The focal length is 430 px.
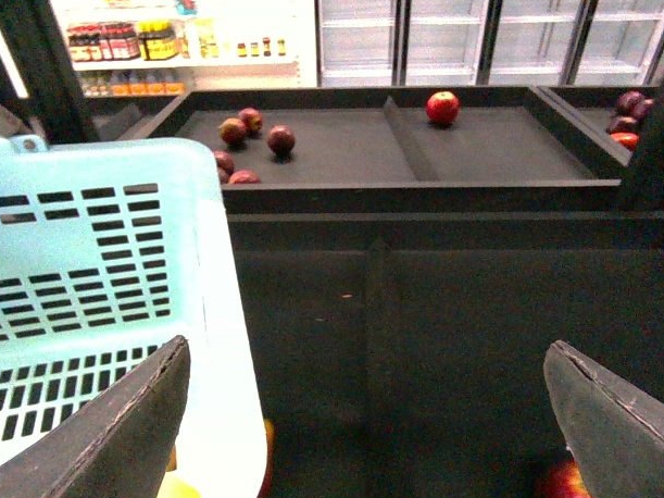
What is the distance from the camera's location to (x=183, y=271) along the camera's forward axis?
0.397 metres

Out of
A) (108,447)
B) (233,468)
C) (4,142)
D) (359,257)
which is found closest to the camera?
(108,447)

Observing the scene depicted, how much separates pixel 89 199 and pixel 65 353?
166 mm

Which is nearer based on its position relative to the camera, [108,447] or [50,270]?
[108,447]

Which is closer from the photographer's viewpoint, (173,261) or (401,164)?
(173,261)

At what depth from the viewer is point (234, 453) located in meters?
0.168

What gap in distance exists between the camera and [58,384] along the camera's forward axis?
15.26 inches

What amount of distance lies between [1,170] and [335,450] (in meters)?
0.402

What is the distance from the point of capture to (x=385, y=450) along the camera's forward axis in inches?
18.58

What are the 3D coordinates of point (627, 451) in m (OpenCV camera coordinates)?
(0.052, 0.036, 0.075)

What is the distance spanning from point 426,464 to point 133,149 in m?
0.420

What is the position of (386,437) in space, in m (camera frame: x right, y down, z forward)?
(0.062, 0.214, 0.485)

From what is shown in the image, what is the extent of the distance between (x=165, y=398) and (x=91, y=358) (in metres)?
0.387

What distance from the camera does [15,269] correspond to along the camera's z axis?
13.95 inches

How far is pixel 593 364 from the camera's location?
0.088m

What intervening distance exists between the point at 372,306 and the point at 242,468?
507 mm

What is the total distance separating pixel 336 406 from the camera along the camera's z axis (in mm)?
512

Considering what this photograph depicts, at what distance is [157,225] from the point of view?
36.6cm

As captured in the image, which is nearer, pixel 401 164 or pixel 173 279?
pixel 173 279

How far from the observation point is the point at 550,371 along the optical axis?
9.8 centimetres

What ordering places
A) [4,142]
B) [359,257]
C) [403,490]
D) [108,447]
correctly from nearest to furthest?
[108,447]
[4,142]
[403,490]
[359,257]

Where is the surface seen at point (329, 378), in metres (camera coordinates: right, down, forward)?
(-0.003, 0.162, 0.536)

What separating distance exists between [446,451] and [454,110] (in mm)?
829
